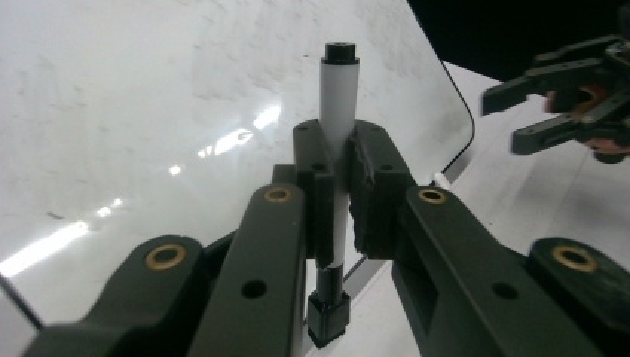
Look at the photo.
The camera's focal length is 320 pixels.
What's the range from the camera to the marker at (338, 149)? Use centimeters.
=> 10.5 centimeters.
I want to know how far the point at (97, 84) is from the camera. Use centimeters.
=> 18.1 centimeters.
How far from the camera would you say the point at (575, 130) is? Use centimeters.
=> 23.8 centimeters.
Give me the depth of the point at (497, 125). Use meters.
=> 0.431 meters.
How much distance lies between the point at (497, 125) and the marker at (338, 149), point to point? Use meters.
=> 0.408 meters.
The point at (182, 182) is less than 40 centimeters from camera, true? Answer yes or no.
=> Yes.
